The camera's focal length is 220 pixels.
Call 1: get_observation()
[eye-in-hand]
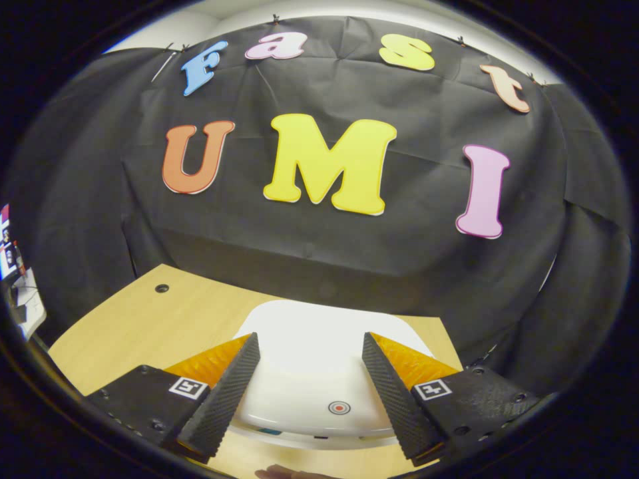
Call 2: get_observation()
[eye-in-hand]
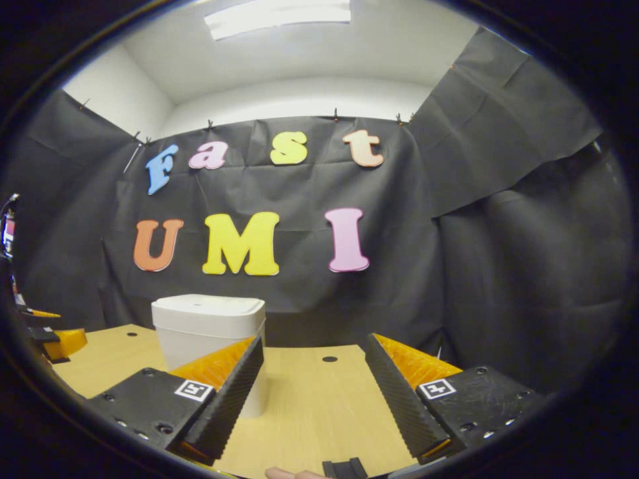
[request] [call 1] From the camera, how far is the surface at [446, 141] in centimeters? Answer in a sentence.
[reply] That's 46.5 centimetres.
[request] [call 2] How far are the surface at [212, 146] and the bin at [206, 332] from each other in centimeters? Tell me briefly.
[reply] Best guess: 118.9 centimetres.
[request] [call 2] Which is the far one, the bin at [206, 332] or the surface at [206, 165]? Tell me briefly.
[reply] the surface at [206, 165]
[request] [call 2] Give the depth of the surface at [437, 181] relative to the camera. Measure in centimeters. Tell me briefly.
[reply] Maybe 83.1 centimetres.
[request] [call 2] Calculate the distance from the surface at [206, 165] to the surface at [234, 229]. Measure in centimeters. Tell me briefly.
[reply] approx 48.9 centimetres
